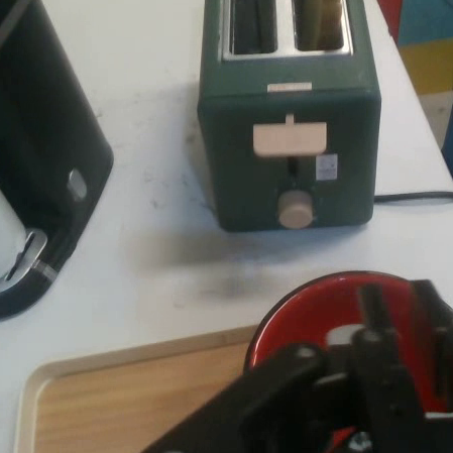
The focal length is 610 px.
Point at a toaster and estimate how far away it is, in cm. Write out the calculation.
Location: (288, 113)
Opposite edges: (198, 101), (380, 101)
Apparent size = 380 - 198 = 182 px
Actual size: about 12.4 cm
Depth = focal length * actual size / apparent size = 610 * 12.4 / 182 = 41.6 cm
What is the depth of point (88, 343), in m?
0.475
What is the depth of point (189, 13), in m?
0.735
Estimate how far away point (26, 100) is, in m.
0.444
